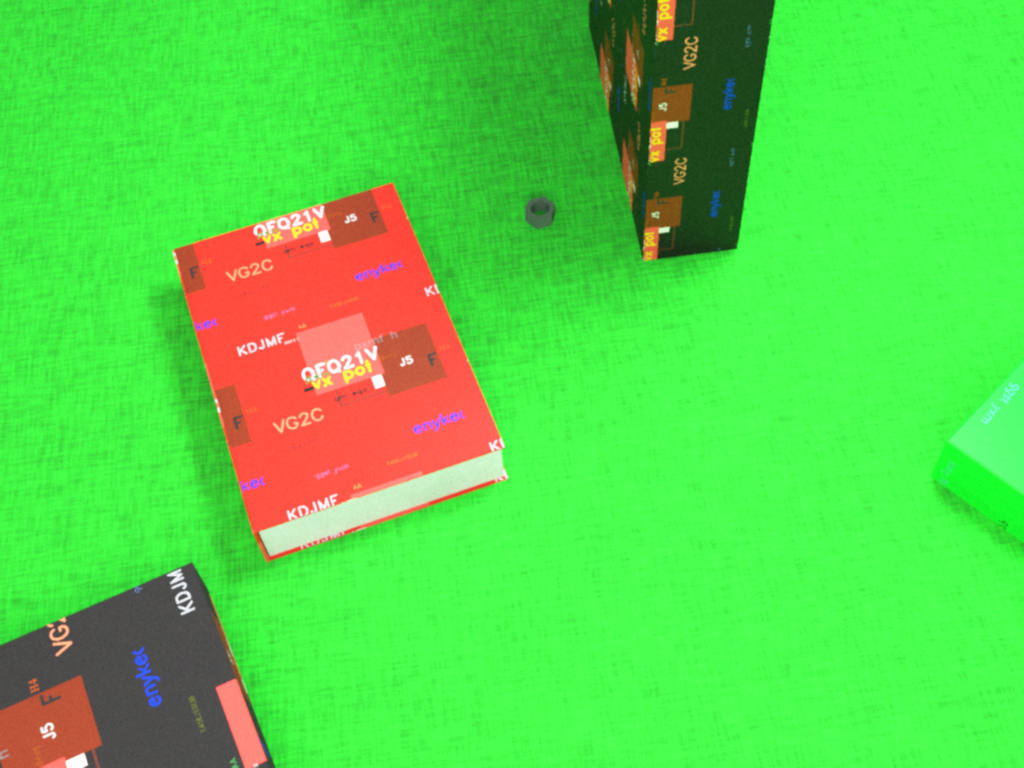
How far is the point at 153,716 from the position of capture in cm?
57.6

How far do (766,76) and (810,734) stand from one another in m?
0.42

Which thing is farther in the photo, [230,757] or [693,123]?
[693,123]

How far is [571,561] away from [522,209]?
0.23 metres

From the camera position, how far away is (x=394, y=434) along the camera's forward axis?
2.136ft

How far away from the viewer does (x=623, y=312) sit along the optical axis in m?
0.72

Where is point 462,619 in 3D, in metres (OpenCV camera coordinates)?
(-0.024, 0.114, 0.630)

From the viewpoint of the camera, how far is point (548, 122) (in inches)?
31.78

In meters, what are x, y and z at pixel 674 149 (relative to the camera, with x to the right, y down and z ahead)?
(0.083, -0.120, 0.669)

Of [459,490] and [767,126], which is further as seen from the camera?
[767,126]

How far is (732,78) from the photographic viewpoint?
0.63 meters

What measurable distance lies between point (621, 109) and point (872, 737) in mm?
369

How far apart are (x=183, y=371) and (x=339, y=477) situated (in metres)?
0.14

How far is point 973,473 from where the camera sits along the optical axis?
63.1 cm

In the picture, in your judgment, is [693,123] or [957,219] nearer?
[693,123]

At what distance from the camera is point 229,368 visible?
2.223ft

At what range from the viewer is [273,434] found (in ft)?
2.15

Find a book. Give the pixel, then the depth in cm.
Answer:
[336, 371], 67.3 cm
